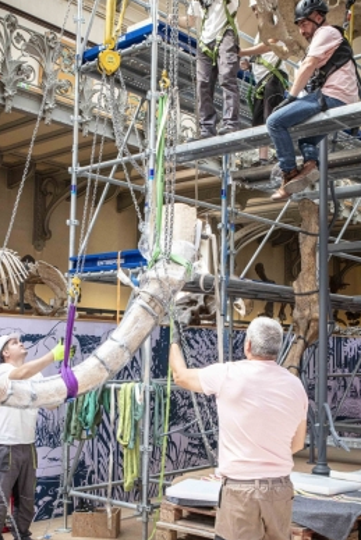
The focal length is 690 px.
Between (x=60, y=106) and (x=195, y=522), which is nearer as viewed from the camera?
(x=195, y=522)

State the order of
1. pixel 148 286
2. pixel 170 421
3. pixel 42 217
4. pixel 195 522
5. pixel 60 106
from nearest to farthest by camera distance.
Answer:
pixel 148 286 → pixel 195 522 → pixel 170 421 → pixel 60 106 → pixel 42 217

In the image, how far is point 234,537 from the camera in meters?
3.77

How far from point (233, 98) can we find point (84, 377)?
4.31 m

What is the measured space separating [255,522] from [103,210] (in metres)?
14.4

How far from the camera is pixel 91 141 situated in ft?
45.0

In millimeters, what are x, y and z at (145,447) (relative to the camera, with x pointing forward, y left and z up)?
(6820, 351, -1790)

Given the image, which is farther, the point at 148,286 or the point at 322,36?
the point at 322,36

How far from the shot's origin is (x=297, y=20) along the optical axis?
5690mm

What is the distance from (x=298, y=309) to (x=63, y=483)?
11.3ft

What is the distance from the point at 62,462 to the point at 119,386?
48.5 inches

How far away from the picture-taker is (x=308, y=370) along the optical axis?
12604 millimetres

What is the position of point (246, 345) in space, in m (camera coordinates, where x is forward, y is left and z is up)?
(4.21, -0.40, -0.47)

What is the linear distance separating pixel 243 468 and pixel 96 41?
13.8 m

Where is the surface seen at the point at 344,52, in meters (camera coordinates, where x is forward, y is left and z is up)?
(5.94, -1.38, 1.83)

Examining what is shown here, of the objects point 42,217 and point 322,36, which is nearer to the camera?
point 322,36

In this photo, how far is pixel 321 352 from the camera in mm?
6169

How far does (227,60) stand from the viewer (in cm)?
654

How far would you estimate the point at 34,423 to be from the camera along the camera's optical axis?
21.4ft

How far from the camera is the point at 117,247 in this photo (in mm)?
17698

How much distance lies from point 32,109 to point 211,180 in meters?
5.28

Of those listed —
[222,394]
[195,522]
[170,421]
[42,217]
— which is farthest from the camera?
[42,217]

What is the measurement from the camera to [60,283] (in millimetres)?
10427
